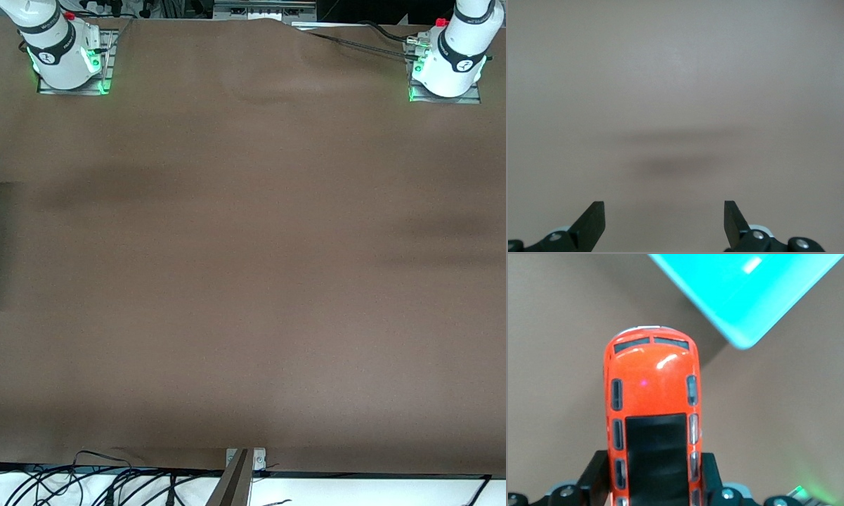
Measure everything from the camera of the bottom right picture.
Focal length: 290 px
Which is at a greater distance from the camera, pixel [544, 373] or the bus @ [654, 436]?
pixel [544, 373]
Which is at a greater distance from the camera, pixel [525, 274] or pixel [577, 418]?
pixel [577, 418]
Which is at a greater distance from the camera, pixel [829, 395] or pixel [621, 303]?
pixel [829, 395]
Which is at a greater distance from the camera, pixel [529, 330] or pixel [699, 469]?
pixel [529, 330]
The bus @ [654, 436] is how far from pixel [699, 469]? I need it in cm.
2.9
